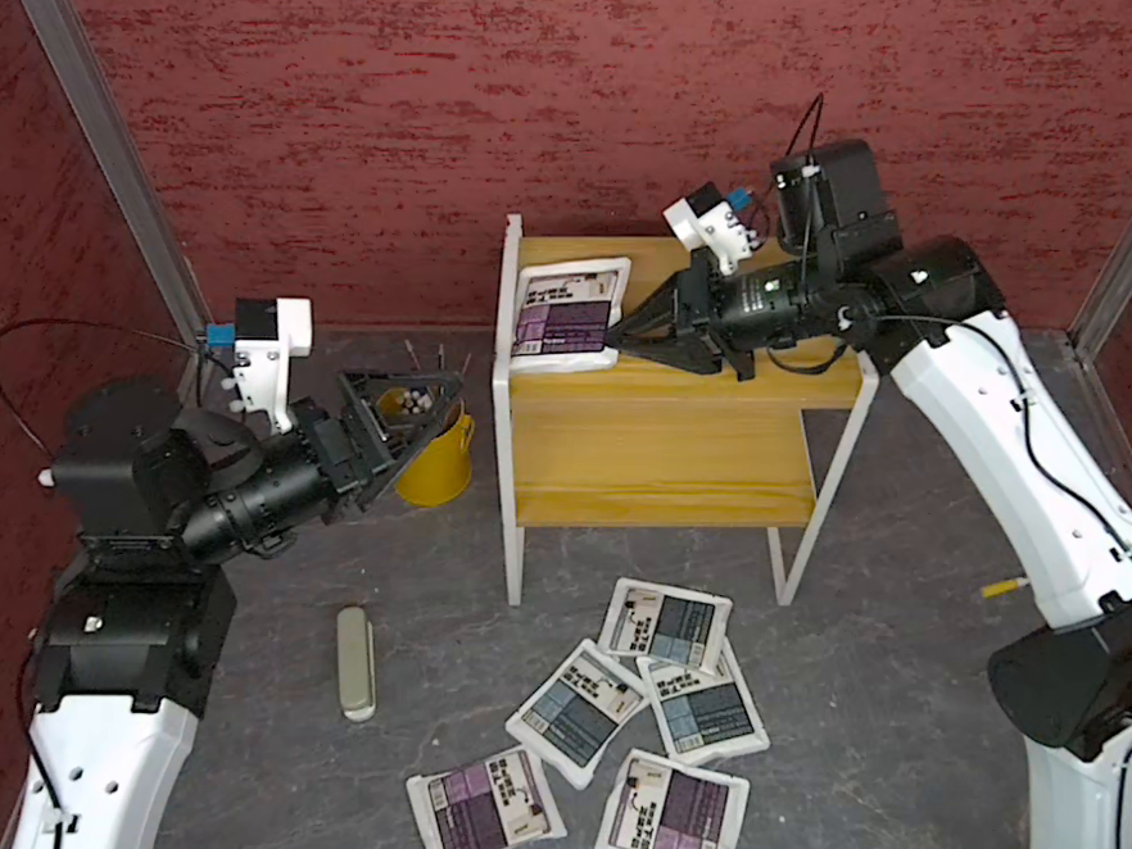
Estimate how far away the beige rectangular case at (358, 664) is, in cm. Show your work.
Endpoints: (358, 605), (358, 722)
Real size ≈ 11.2 cm
Size in pixels = 722 − 605 = 117 px
Focal length ≈ 930 px
Depth = focal length × real size / size in pixels = 930 × 11.2 / 117 = 89.0 cm
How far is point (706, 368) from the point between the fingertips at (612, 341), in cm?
8.2
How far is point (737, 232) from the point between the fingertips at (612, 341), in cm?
12.7
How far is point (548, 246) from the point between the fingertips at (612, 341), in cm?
16.4
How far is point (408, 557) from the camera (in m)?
1.016
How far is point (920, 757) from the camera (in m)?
0.879
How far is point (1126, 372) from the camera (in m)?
1.203
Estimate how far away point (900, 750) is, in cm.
88.8
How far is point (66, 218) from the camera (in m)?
0.968
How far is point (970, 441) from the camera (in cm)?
54.9
